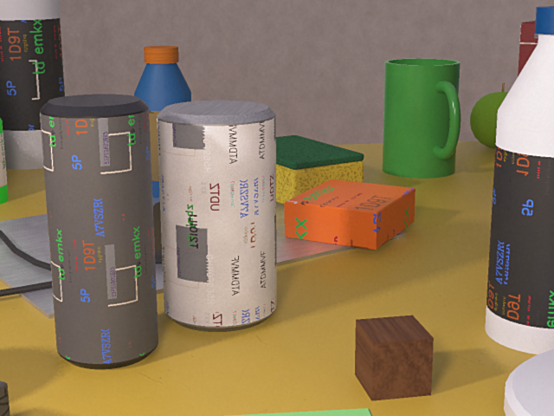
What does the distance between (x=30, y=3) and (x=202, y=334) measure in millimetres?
514

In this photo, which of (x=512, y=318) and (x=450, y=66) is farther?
(x=450, y=66)

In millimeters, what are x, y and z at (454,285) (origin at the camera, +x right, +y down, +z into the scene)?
(113, 50, 577)

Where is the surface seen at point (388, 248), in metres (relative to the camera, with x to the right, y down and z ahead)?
(0.081, 0.029, 0.656)

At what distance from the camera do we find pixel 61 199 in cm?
43.5

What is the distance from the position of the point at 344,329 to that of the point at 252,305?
5.4 cm

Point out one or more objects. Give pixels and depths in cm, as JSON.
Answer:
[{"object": "can", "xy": [218, 213], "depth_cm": 48.3}]

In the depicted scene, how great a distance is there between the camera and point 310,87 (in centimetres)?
371.3

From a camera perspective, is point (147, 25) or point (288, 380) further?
point (147, 25)

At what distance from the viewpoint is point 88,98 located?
0.451 metres

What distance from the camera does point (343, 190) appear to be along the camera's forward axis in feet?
2.293

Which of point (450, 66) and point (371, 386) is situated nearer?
point (371, 386)

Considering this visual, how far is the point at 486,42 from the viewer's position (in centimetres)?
324.0

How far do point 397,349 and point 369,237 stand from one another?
0.227 meters

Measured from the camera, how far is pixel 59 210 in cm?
43.7

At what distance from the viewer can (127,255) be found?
0.444 m

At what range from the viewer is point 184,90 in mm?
784

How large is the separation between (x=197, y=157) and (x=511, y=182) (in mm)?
163
